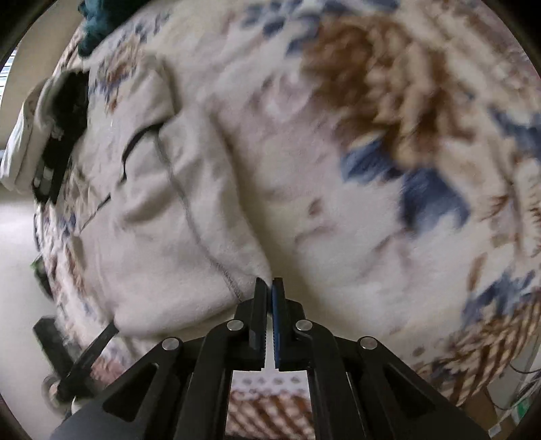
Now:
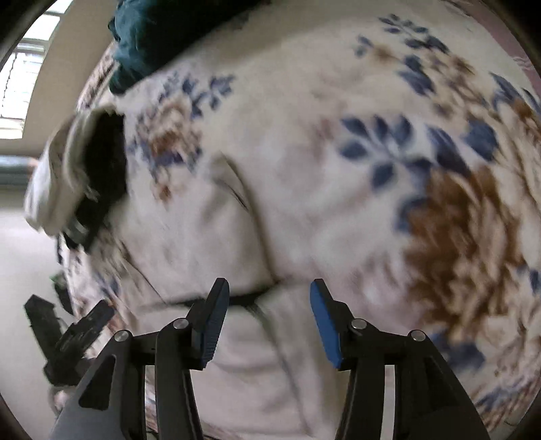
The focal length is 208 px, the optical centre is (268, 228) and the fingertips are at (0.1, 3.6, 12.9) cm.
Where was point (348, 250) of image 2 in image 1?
[245, 79]
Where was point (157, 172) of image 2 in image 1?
[109, 94]
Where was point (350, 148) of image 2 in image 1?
[249, 19]
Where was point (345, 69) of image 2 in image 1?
out of view
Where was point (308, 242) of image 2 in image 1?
[211, 84]
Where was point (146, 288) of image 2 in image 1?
[92, 197]
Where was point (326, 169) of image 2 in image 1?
[229, 36]
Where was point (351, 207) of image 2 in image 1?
[248, 52]
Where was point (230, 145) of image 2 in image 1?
[162, 49]
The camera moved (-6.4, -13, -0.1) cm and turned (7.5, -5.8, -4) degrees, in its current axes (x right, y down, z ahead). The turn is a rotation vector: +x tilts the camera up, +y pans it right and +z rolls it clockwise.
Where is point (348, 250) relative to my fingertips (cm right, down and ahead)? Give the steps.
Same point in image 1: (245, 79)
Lens distortion: too large to triangulate
Depth ~ 16.6 cm
Right of the camera ~ 6.8 cm
Down from the camera ~ 1.9 cm
From the fingertips = (right, down, depth) - fingertips = (6.8, 1.9, 16.6) - (0.1, 3.6, 12.9) = (6.7, -1.7, 3.7) cm
Between the fingers? no
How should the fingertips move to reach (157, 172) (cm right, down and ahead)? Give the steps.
Same point in image 1: (109, 94)
Lens distortion: too large to triangulate
Depth ~ 26.9 cm
Right of the camera ~ -16.7 cm
Down from the camera ~ -8.4 cm
From the fingertips = (right, down, depth) - fingertips = (-16.7, -8.4, 26.9) - (0.1, 3.6, 12.9) = (-16.8, -12.0, 14.0) cm
Between the fingers? no
